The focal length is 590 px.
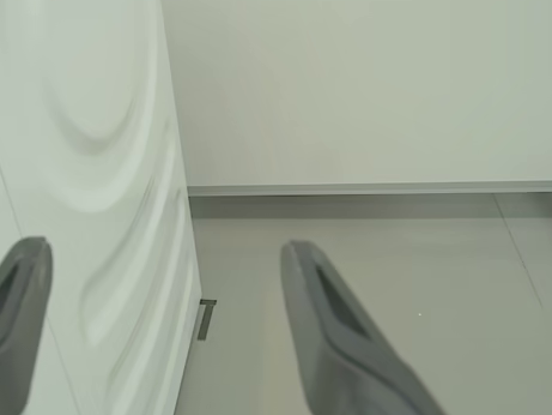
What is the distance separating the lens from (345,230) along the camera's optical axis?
38.23 inches

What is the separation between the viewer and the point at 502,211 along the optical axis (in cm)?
99.7

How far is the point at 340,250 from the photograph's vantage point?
0.922 m

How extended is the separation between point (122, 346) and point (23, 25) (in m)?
0.273

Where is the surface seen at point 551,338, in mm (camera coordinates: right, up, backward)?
(310, -151, -768)

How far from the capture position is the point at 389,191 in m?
0.928

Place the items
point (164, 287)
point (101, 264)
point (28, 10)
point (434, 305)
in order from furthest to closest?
1. point (434, 305)
2. point (164, 287)
3. point (101, 264)
4. point (28, 10)

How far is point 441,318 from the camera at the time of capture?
2.627 feet

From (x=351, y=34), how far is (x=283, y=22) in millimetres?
89

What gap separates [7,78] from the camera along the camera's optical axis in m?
0.285

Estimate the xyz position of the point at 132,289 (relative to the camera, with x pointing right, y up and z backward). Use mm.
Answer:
(-123, -70, -493)

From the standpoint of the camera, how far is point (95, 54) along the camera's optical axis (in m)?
0.410

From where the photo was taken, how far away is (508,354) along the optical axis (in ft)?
2.453

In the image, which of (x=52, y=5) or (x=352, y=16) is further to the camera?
(x=352, y=16)

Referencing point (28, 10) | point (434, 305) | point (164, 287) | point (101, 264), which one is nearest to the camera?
point (28, 10)

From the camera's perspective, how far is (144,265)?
0.521 meters

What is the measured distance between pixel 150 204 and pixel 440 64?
0.457 m

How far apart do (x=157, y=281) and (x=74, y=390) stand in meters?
0.219

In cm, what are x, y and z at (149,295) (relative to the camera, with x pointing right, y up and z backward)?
(-12.0, -8.3, -54.6)

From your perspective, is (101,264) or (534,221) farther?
(534,221)

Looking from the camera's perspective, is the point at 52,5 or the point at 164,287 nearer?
the point at 52,5

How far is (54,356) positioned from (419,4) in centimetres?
63.4

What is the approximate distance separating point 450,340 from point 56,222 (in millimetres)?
559
